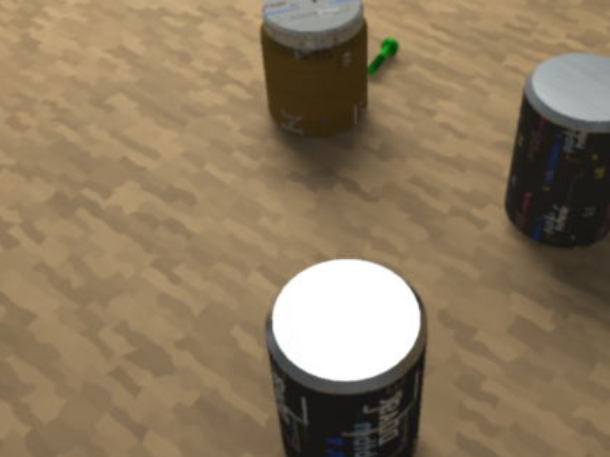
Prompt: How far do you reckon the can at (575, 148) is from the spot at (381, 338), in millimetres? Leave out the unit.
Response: 186

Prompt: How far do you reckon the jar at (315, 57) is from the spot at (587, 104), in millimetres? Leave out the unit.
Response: 192

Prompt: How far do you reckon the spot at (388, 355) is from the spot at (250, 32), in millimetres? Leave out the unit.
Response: 444

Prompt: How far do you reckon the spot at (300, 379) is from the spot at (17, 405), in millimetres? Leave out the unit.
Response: 208

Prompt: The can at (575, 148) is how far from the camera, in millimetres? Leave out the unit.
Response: 454

